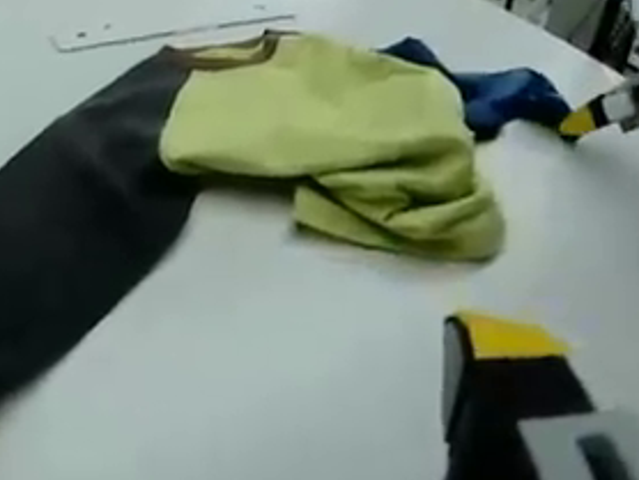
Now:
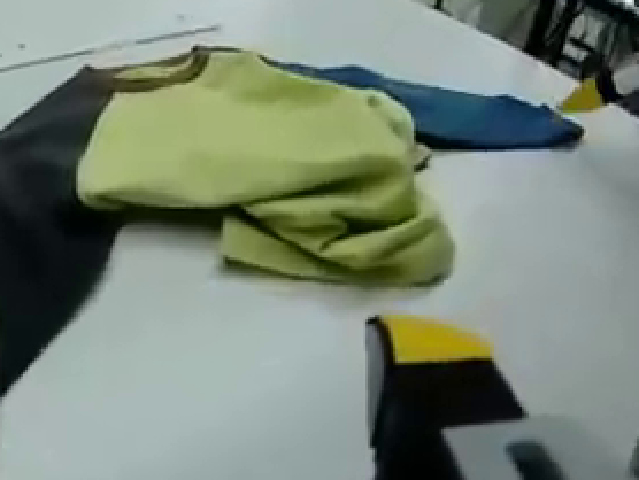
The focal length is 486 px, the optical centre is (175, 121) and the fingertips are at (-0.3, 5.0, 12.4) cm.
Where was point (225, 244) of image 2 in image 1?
[298, 211]
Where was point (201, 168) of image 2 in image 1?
[275, 140]
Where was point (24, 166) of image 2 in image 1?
[111, 133]
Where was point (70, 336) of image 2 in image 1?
[144, 292]
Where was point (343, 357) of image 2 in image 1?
[405, 327]
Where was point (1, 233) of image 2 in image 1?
[86, 194]
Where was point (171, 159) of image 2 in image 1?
[247, 131]
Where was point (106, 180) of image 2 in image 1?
[187, 147]
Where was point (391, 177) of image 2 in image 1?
[453, 156]
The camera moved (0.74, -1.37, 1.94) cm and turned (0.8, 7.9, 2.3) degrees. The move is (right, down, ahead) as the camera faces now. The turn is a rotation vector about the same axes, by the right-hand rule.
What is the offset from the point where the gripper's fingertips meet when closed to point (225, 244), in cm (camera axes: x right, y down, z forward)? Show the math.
Match in image 1: (298, 211)
Lens distortion: small
With the camera's turn undone = (298, 211) rotated by (-0.8, -7.9, -2.3) degrees = (232, 212)
Shift in y = 212 - 244 = -32 px
Pixels from centre = 212 - 121 = 91 px
Depth = (focal length * move down - pixels from centre * move ahead) / shift = (486 * (-1.37) - 91 * 1.94) / (-32) = (-665.82 - 176.54) / (-32) = -842.36 / (-32) = 26.3 cm
Right of the camera: about 2.8 cm
Down from the camera: about 6.9 cm
Offset = (right, down, depth) - fingertips = (2.8, 6.9, 26.3) - (-0.3, 5.0, 12.4) = (3.1, 1.9, 13.9) cm
Between the fingers? no
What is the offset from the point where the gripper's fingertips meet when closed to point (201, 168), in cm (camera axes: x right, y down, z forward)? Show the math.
Match in image 1: (275, 140)
Lens distortion: small
With the camera's turn undone = (275, 140) rotated by (-0.8, -7.9, -2.3) degrees = (208, 144)
Shift in y = 144 - 168 = -24 px
Pixels from centre = 144 - 121 = 23 px
Depth = (focal length * move down - pixels from centre * move ahead) / shift = (486 * (-1.37) - 23 * 1.94) / (-24) = (-665.82 - 44.62) / (-24) = -710.44 / (-24) = 29.6 cm
Right of the camera = (x - centre x) * depth / focal length = (201 - 175) * 29.6 / 486 = 1.6 cm
Down from the camera = (y - centre y) * depth / focal length = (168 - 121) * 29.6 / 486 = 2.9 cm
Offset = (right, down, depth) - fingertips = (1.6, 2.9, 29.6) - (-0.3, 5.0, 12.4) = (1.9, -2.1, 17.2) cm
Between the fingers? no
